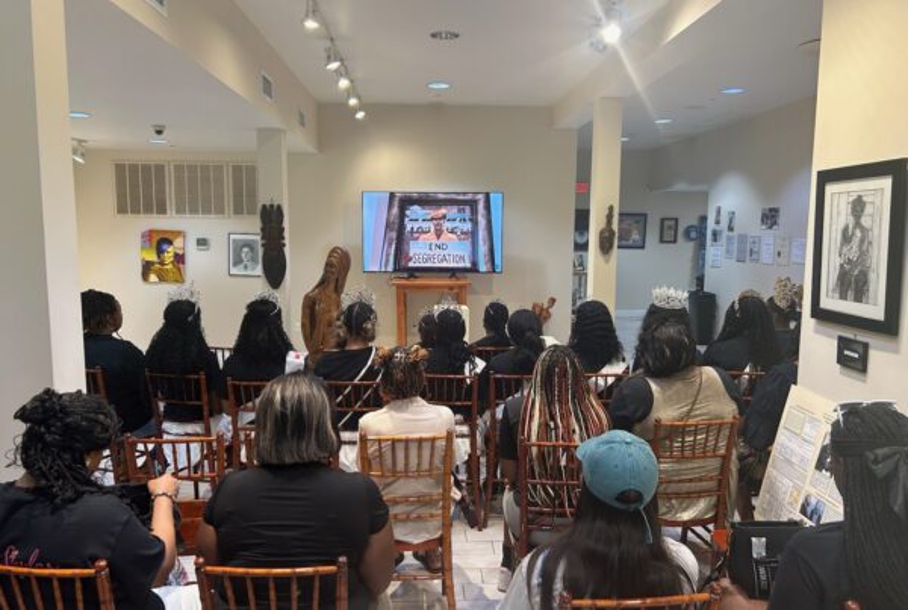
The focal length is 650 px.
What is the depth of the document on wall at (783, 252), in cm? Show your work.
Edges: (783, 234), (782, 265)
Actual size ≈ 32.5 cm
Size in pixels = √((783 - 782)² + (265 - 234)²) = 31 px
Depth = focal length · actual size / size in pixels = 650 · 32.5 / 31 = 681.5 cm
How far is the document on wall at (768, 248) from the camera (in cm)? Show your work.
Edges: (767, 233), (767, 264)
Actual size ≈ 34.4 cm
Size in pixels = 264 - 233 = 31 px
Depth = focal length · actual size / size in pixels = 650 · 34.4 / 31 = 721.3 cm
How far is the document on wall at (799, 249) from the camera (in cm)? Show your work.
Edges: (798, 237), (796, 264)
Actual size ≈ 27.8 cm
Size in pixels = √((798 - 796)² + (264 - 237)²) = 27 px
Depth = focal length · actual size / size in pixels = 650 · 27.8 / 27 = 669.3 cm
